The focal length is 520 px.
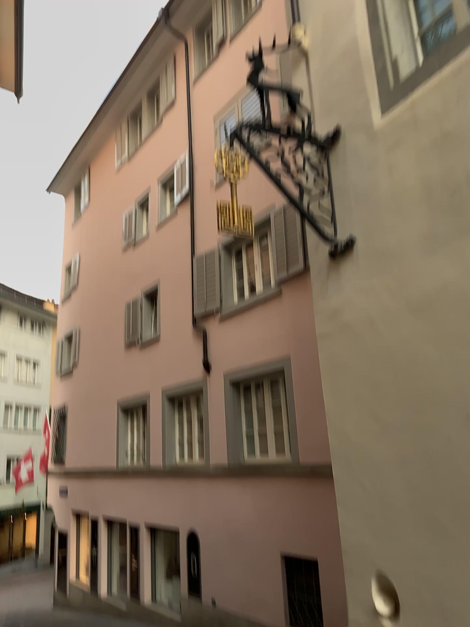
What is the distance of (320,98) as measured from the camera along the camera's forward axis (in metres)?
4.14

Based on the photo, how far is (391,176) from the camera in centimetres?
338

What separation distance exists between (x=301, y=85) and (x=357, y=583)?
3.73 m

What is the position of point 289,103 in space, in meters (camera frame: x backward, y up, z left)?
(-3.94, 1.57, -0.40)

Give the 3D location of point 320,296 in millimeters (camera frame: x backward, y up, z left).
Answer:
(-4027, 118, -652)

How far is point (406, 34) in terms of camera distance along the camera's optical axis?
11.9ft

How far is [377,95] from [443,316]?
163 cm

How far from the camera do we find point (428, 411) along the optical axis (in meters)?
3.02

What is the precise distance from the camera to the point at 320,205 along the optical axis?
406cm

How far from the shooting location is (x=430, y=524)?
294cm

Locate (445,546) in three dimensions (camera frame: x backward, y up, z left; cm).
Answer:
(-284, -127, -114)

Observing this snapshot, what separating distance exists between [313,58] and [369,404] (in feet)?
9.20

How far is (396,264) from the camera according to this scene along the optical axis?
3312 mm

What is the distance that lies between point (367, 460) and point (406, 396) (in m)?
0.57

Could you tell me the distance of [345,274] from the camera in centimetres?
379

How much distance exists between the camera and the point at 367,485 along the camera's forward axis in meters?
3.44
